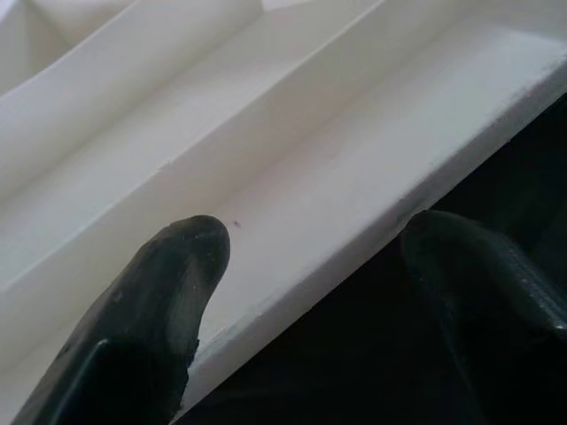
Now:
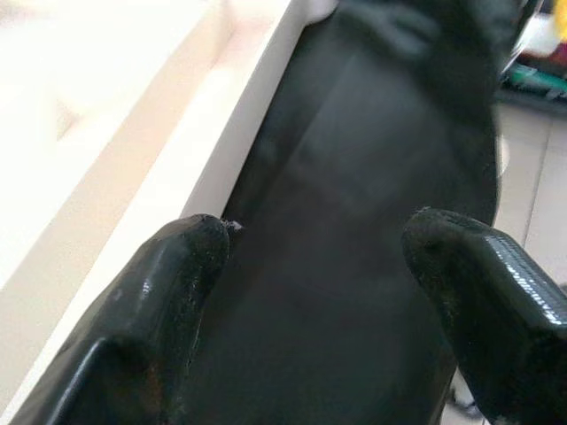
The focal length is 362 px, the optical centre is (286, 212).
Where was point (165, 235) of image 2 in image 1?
on the gripper
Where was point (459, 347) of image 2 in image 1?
on the gripper
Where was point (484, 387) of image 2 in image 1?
on the gripper
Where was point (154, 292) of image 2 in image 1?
on the gripper
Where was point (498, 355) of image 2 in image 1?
on the gripper
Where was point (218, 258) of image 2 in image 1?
on the gripper
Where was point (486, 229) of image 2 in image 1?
on the gripper
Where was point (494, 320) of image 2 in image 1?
on the gripper
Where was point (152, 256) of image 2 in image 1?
on the gripper
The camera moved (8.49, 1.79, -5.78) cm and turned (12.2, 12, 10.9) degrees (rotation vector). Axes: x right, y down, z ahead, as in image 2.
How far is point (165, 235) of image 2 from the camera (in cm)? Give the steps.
In image 1: it moves with the camera, so can't triangulate
Depth ≈ 7.7 cm
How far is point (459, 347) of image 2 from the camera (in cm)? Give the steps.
In image 1: it moves with the camera, so can't triangulate
Depth ≈ 7.8 cm
